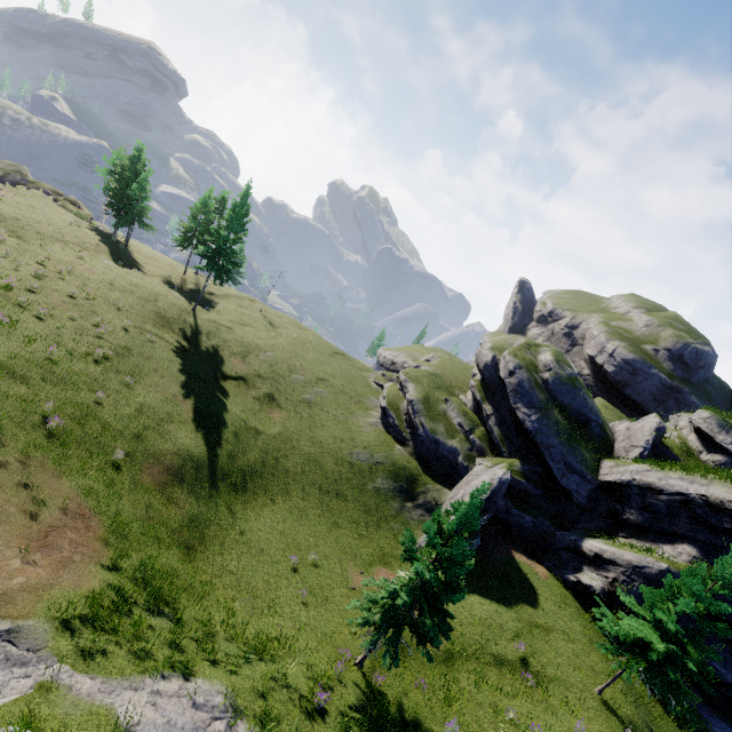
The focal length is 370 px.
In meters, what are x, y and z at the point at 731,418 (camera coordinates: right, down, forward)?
(30.41, 4.33, 30.45)

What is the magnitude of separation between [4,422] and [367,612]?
59.1 ft

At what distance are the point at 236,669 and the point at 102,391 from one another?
17.3m

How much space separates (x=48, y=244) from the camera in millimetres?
35469

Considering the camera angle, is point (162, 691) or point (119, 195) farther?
point (119, 195)

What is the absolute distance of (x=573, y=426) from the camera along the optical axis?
3191 centimetres

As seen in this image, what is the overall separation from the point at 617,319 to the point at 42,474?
69239mm

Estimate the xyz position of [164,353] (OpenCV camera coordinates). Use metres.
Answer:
(-17.37, -1.03, 31.48)

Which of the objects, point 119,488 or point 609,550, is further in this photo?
point 609,550

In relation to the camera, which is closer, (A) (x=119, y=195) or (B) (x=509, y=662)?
(B) (x=509, y=662)

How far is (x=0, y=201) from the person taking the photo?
39281 millimetres

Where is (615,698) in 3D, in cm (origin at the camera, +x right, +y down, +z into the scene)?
(1315, 1749, 1927)

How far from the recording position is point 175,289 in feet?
157

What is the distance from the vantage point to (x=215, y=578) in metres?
19.2

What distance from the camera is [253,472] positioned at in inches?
1094

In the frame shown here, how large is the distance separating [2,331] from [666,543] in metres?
41.8

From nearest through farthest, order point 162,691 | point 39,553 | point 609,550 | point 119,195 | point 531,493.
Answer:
point 162,691 → point 39,553 → point 609,550 → point 531,493 → point 119,195

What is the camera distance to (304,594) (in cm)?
2036

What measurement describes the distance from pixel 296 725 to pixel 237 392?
87.1 feet

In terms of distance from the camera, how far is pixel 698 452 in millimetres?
31031

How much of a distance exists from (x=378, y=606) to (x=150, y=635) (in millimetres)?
8763

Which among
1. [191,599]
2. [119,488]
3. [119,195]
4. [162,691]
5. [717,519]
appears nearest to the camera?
[162,691]

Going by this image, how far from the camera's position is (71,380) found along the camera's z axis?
2136 centimetres
